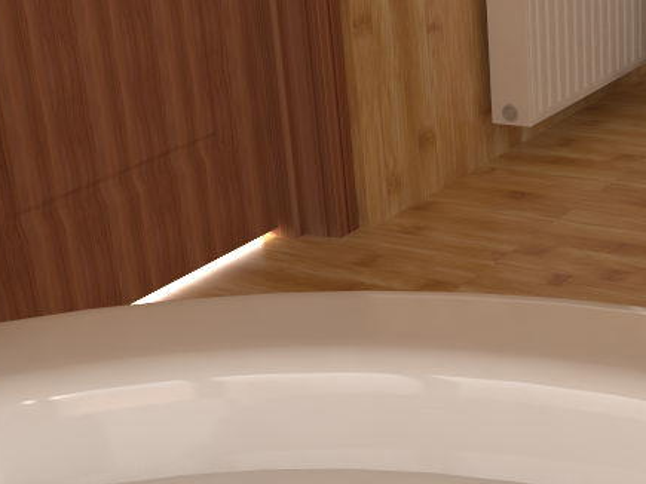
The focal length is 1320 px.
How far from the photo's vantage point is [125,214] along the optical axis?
239cm

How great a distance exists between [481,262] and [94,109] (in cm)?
78

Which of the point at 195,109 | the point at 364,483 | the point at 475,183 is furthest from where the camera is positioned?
the point at 475,183

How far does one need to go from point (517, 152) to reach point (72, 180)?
4.13 feet

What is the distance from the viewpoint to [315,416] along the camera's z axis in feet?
1.92

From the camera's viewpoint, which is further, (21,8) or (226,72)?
(226,72)

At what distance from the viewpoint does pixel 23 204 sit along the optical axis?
2.20 m

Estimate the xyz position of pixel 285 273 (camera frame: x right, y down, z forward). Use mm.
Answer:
(-71, 62, 2553)

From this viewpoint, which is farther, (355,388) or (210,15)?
(210,15)

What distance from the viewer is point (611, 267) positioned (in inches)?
95.5

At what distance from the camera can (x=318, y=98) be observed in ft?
8.58

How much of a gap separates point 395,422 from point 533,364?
67 mm

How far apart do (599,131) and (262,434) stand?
109 inches

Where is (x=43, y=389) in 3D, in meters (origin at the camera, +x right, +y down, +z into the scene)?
(-0.12, 0.07, 0.59)

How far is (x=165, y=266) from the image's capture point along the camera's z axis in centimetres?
249

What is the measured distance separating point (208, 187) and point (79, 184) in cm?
33

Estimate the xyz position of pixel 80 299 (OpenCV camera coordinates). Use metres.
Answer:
(-0.42, 0.10, 2.33)

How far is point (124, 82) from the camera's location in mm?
2344

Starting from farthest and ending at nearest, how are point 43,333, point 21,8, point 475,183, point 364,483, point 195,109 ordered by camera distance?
point 475,183
point 195,109
point 21,8
point 43,333
point 364,483

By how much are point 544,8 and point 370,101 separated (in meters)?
0.55

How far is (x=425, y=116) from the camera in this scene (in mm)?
2855

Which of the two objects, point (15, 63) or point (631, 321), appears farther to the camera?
point (15, 63)

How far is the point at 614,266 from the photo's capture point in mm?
2432
